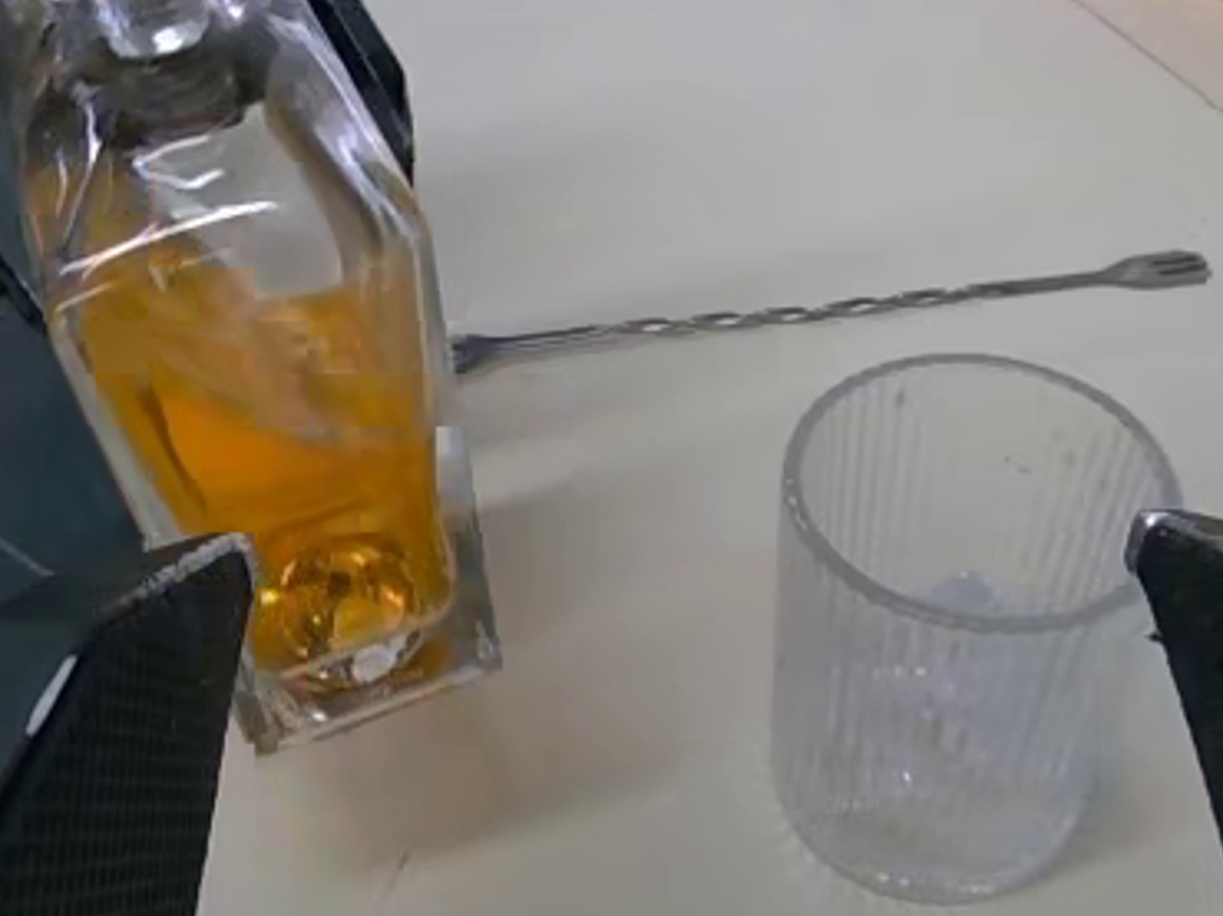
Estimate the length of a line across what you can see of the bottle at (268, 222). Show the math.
Actual size ≈ 5.6 cm
Edges: (44, 311), (398, 172)
Apparent size = √((398 − 44)² + (311 − 172)²) = 380 px
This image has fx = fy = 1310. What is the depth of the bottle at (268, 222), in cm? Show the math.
Distance from the camera = focal length × actual size / apparent size = 1310 × 5.6 / 380 = 19.3 cm
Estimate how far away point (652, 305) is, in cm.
40.8
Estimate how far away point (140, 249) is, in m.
0.184
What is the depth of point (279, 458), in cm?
20.2
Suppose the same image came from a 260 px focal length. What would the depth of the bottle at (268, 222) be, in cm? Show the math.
Distance from the camera = focal length × actual size / apparent size = 260 × 5.6 / 380 = 3.8 cm
